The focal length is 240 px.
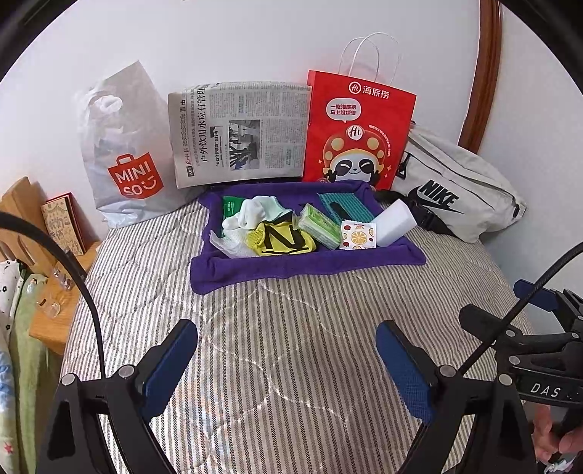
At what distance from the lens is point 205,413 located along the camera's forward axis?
0.192 metres

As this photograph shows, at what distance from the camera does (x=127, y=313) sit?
27.1 centimetres

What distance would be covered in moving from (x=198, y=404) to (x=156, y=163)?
37.3cm

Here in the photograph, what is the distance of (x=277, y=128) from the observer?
0.424 m

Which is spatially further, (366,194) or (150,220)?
(366,194)

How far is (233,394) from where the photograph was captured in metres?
0.213

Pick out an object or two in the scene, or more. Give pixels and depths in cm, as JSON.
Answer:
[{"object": "striped quilt", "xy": [290, 335], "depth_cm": 28.0}, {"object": "grey waist bag", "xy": [458, 183], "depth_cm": 43.2}, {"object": "white plastic bag", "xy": [126, 144], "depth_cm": 28.1}, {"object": "purple towel", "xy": [290, 267], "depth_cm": 33.8}]

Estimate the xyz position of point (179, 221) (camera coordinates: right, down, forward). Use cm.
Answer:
(-22.6, -3.5, 43.3)

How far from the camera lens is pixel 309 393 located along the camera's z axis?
223 millimetres

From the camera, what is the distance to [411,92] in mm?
475

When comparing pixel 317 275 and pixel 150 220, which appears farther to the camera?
pixel 150 220

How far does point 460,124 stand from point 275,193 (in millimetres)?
659

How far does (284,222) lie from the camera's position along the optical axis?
15.90 inches

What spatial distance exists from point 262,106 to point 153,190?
0.838ft

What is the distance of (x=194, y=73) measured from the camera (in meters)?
0.373

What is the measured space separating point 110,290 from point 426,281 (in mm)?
546

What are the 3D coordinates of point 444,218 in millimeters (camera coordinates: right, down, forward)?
(364, -52, 470)
